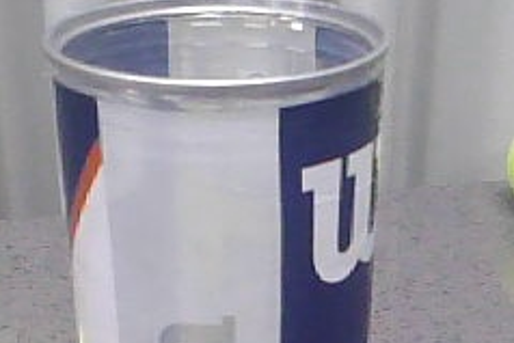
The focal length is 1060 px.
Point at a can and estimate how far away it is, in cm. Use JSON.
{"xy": [219, 115], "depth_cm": 20.7}
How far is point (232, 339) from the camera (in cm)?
23.1
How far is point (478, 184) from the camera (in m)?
0.692
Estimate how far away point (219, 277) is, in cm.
22.4
